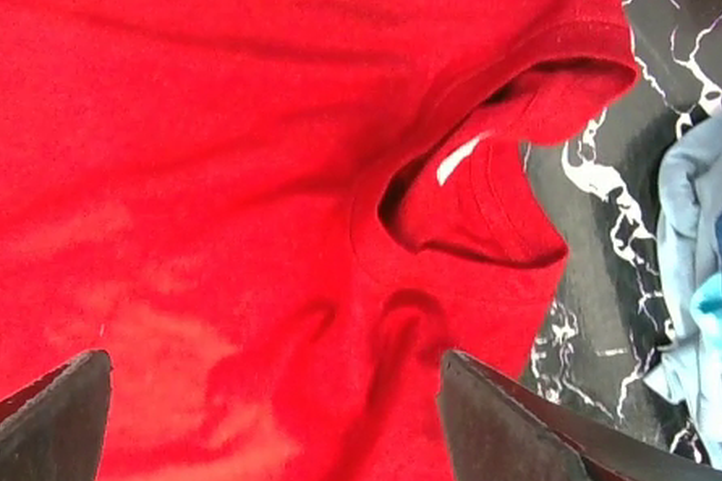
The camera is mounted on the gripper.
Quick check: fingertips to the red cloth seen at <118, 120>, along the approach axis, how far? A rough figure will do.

19 cm

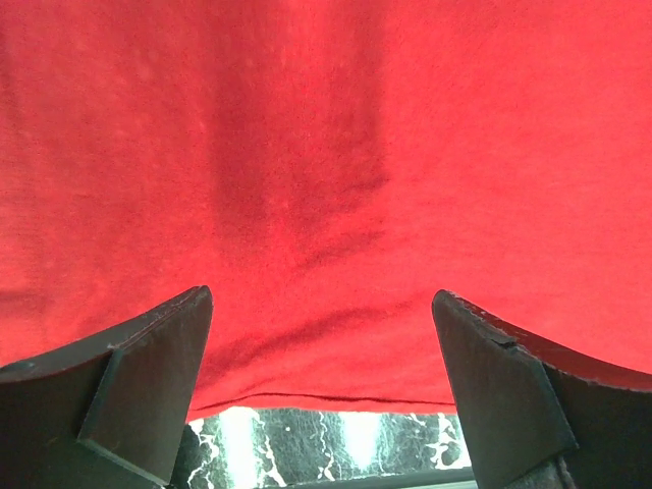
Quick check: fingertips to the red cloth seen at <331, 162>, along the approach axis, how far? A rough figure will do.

7 cm

